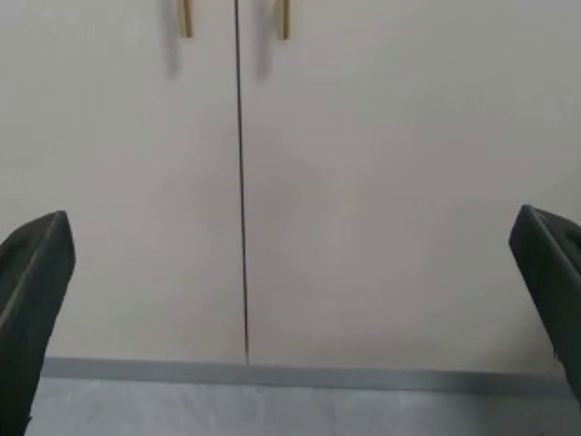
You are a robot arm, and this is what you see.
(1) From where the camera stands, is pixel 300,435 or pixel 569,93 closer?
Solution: Pixel 569,93 is nearer the lens.
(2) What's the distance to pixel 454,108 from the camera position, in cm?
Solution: Approximately 57.4 centimetres.
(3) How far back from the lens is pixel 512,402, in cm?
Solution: Somewhere near 87.1 centimetres.
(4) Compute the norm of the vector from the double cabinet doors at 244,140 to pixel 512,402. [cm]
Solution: Approximately 58.0 centimetres.
